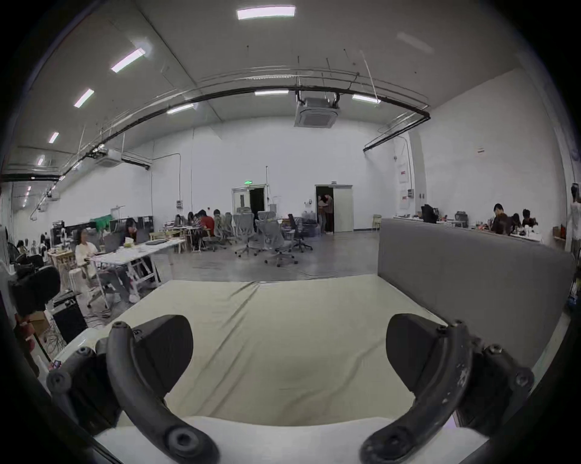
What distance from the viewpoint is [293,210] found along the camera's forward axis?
6325mm

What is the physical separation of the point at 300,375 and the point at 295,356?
0.111 metres

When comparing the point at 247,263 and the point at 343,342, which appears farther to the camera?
the point at 247,263

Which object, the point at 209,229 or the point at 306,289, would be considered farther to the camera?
the point at 209,229

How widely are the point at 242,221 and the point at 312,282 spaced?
3.072m

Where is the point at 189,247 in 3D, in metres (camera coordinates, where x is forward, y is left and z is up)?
(4.945, 3.271, -0.498)

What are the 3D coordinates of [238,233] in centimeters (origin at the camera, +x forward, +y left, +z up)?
(419.9, 130.2, -2.2)

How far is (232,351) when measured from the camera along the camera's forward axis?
0.630m

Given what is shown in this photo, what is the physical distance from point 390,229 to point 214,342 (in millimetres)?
1399

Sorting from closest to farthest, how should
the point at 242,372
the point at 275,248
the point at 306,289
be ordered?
the point at 242,372 → the point at 306,289 → the point at 275,248

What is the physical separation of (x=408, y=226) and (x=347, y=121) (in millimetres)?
6561

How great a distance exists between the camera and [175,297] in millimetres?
1089

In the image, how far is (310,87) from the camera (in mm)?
2798

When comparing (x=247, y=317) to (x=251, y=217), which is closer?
(x=247, y=317)

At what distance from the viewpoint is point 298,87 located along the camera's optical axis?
9.174 ft

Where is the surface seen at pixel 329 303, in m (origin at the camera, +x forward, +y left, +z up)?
(1.032, -0.251, -0.456)

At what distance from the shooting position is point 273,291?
4.083 ft

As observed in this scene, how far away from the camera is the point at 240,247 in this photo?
16.215ft

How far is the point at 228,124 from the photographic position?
559.1 cm

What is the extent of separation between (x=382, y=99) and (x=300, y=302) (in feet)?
14.916

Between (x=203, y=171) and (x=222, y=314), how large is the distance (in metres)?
6.459

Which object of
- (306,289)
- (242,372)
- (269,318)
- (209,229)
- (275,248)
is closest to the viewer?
(242,372)

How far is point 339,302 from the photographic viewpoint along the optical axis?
1.027 metres
